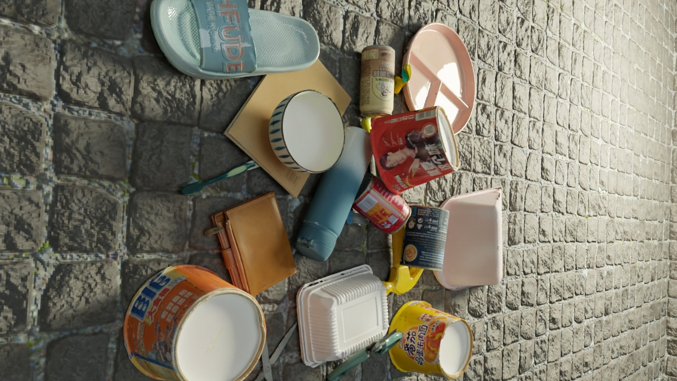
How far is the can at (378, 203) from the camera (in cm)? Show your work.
Edges: (360, 186), (405, 223)
Physical size ≈ 10.0 cm
Size in pixels = √((405 - 360)² + (223 - 186)²) = 58 px
Focal length ≈ 490 px
Depth = focal length × physical size / size in pixels = 490 × 10.0 / 58 = 84.5 cm
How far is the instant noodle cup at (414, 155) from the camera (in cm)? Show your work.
Edges: (374, 158), (455, 138)
Physical size ≈ 13.5 cm
Size in pixels = √((455 - 374)² + (158 - 138)²) = 83 px
Depth = focal length × physical size / size in pixels = 490 × 13.5 / 83 = 79.7 cm
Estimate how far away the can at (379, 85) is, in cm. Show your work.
Edges: (379, 45), (375, 116)
Physical size ≈ 12.4 cm
Size in pixels = √((379 - 375)² + (116 - 45)²) = 71 px
Depth = focal length × physical size / size in pixels = 490 × 12.4 / 71 = 85.6 cm
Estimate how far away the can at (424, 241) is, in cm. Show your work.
Edges: (428, 206), (420, 268)
Physical size ≈ 11.2 cm
Size in pixels = √((428 - 420)² + (268 - 206)²) = 63 px
Depth = focal length × physical size / size in pixels = 490 × 11.2 / 63 = 87.1 cm
